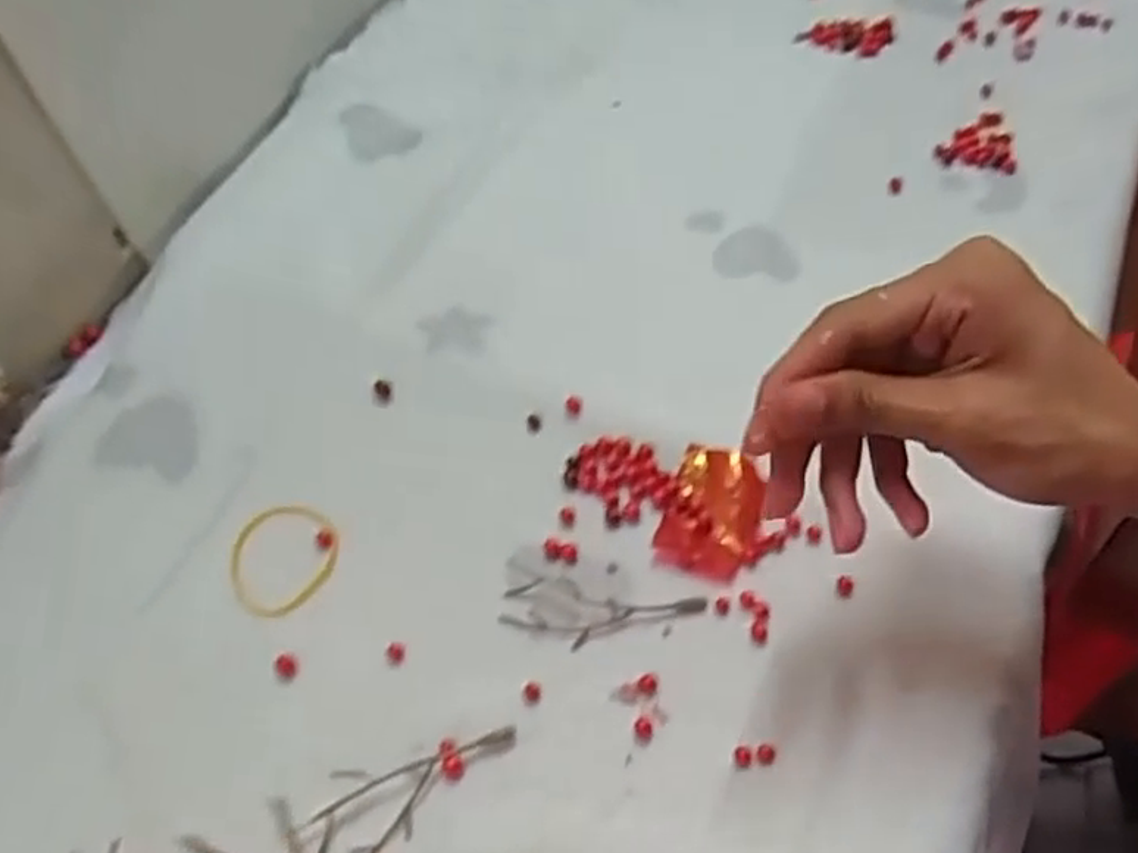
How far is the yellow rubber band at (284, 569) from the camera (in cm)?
42.0
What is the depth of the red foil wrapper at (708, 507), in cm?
42.9
